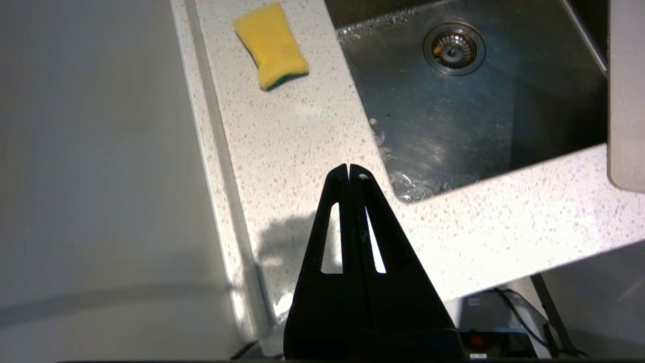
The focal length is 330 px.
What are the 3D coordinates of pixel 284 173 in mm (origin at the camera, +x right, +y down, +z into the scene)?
(-38, -14, 329)

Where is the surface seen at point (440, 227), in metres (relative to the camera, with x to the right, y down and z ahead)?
(0.116, 0.039, 0.323)

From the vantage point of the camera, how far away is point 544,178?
12.95 inches

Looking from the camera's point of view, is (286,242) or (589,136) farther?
(589,136)

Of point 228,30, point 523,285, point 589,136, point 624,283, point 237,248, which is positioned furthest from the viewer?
point 523,285

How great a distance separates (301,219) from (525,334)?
96.1 cm

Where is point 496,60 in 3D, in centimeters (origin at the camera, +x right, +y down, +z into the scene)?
(32.5, -23.8, 60.8)

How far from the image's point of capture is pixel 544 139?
0.563 metres

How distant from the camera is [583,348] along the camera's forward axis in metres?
0.906

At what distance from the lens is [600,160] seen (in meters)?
0.331

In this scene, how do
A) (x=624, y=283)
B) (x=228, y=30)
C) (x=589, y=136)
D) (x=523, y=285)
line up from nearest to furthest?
(x=228, y=30) < (x=589, y=136) < (x=624, y=283) < (x=523, y=285)

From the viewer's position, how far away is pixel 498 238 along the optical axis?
31.9cm

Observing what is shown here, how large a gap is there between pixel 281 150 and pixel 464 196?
19.1cm

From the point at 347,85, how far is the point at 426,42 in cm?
36.4

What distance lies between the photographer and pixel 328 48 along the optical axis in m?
0.361

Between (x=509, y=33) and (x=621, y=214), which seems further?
(x=509, y=33)

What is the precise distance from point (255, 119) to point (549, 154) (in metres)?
0.505

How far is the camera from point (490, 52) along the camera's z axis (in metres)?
0.611

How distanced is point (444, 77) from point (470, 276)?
0.421 m

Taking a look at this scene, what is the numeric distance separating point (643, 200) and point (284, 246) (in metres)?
0.356

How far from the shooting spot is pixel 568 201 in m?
0.323

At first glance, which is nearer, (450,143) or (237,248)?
(237,248)

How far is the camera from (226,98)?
353 millimetres
